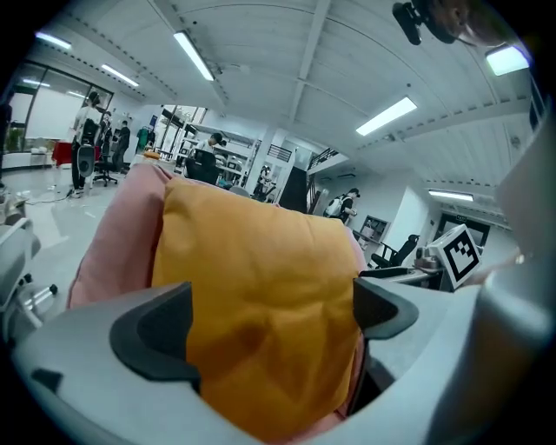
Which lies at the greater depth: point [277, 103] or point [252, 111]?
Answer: point [252, 111]
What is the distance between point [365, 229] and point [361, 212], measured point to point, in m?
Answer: 0.72
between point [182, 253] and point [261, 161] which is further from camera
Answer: point [261, 161]
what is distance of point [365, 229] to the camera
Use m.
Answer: 3.61
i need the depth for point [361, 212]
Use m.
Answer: 4.05
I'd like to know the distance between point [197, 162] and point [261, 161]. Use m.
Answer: 2.11
